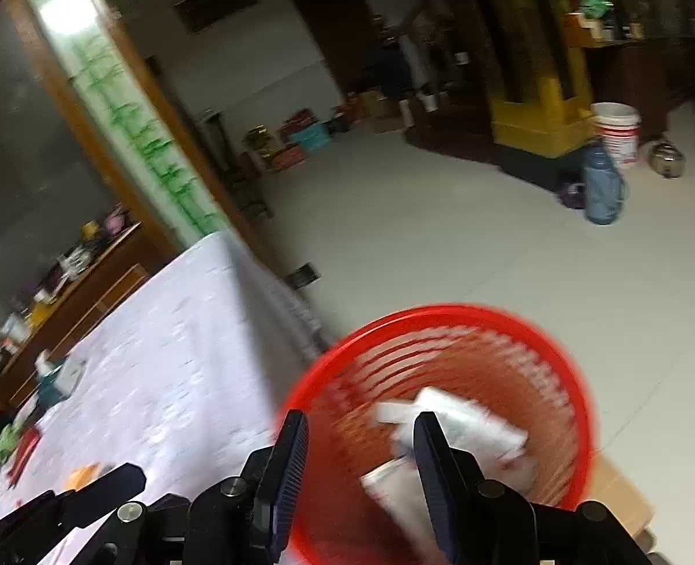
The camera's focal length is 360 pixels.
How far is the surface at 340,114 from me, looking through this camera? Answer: Around 422.1 cm.
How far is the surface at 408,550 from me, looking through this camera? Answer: Around 19.3 cm.
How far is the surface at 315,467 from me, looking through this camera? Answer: Around 23.7 cm.
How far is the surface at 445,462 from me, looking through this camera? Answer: Around 8.8 cm.
